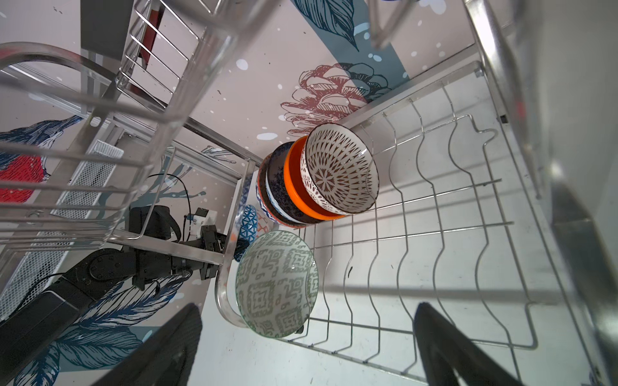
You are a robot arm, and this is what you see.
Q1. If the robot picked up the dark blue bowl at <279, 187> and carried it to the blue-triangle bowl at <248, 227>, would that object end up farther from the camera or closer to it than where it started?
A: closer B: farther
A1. B: farther

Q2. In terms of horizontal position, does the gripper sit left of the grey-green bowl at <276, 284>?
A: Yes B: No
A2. B: No

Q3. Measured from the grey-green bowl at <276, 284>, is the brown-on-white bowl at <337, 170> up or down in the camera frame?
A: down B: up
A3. B: up

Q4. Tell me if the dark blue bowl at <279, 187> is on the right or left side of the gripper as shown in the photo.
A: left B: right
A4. A: left

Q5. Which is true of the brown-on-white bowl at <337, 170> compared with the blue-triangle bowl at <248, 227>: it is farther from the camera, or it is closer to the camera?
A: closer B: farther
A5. A: closer

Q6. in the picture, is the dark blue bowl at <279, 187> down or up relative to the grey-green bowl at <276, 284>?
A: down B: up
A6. B: up

